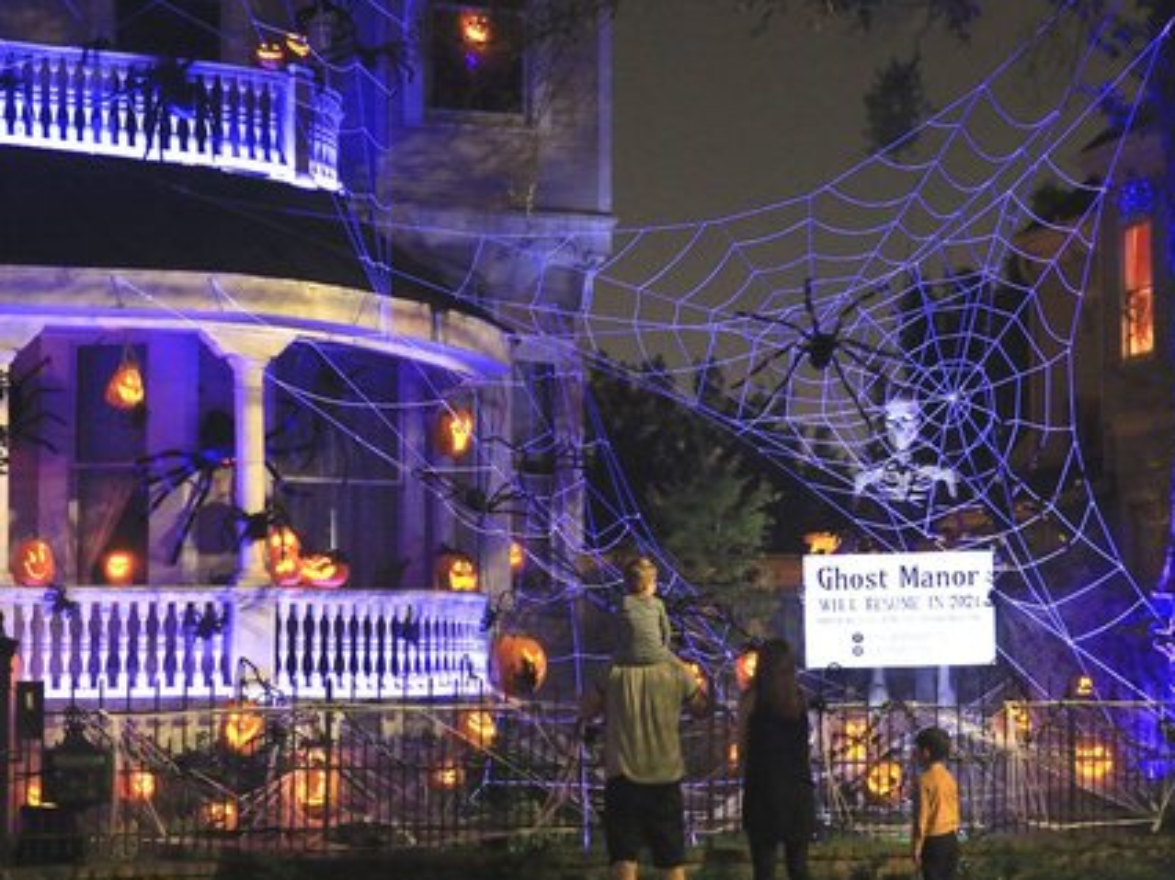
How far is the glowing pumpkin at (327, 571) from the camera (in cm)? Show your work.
Edge pixels: (299, 571), (350, 571)
Physical span: about 38.6 cm
Apparent span = 350 - 299 = 51 px
Focal length: about 2130 px
Depth = focal length * physical span / apparent span = 2130 * 38.6 / 51 = 1612.1 cm
